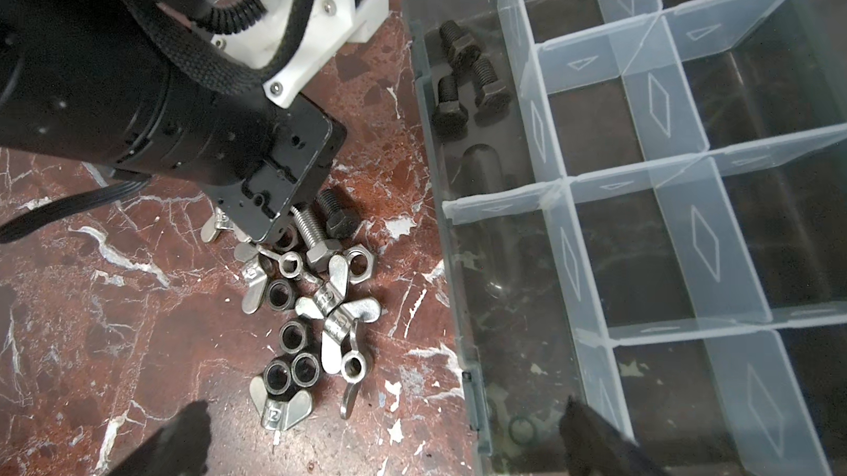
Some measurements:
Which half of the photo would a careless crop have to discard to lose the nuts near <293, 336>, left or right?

Left

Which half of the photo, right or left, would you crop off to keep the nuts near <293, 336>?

Right

